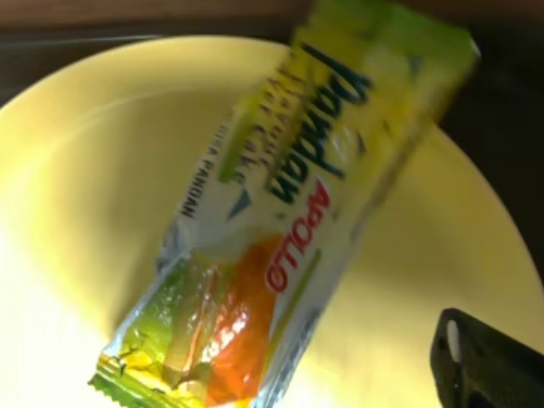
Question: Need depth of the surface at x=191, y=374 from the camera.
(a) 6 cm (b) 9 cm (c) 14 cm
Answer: c

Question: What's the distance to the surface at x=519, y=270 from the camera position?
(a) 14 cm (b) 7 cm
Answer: a

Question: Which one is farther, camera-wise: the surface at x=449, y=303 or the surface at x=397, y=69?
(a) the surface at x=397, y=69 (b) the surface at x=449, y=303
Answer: b

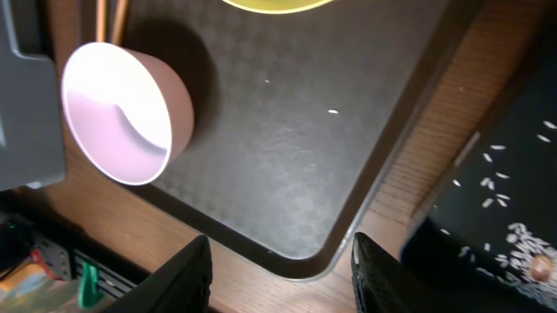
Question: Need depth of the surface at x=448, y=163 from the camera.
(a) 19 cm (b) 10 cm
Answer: a

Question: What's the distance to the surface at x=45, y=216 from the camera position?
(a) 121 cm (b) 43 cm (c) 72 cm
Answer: b

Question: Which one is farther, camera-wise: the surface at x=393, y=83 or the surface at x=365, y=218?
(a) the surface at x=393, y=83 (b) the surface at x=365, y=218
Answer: b

